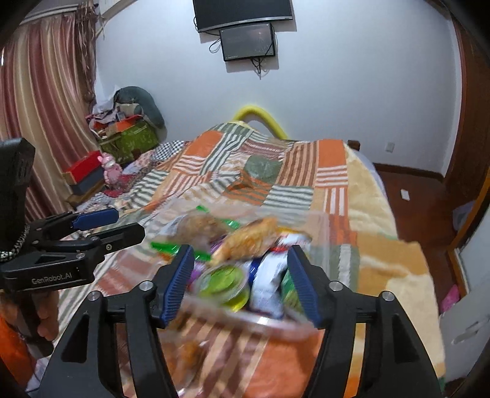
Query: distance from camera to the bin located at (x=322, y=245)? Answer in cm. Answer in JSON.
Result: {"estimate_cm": 21.3}
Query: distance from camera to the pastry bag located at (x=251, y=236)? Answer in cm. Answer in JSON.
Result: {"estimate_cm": 21.4}
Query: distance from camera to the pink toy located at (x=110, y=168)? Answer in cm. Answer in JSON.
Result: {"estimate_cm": 95.3}
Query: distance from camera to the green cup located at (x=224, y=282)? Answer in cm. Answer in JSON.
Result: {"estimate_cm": 17.5}
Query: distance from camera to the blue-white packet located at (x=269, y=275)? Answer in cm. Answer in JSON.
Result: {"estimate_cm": 19.5}
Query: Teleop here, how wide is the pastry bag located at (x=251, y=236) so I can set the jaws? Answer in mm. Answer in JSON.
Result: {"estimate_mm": 41}
